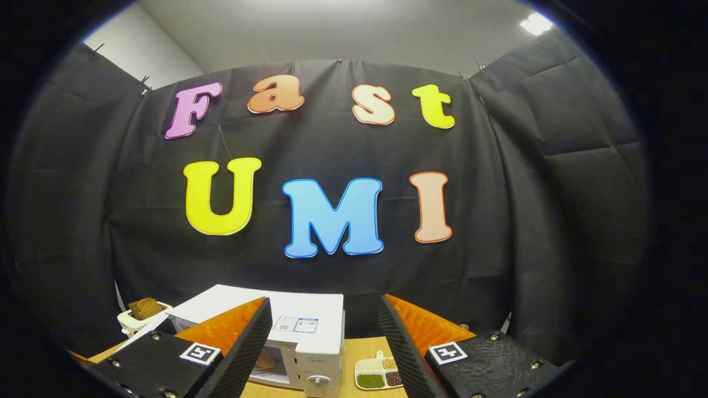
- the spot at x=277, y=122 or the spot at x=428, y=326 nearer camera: The spot at x=428, y=326
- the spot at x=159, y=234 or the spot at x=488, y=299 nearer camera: The spot at x=159, y=234
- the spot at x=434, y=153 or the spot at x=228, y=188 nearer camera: The spot at x=228, y=188
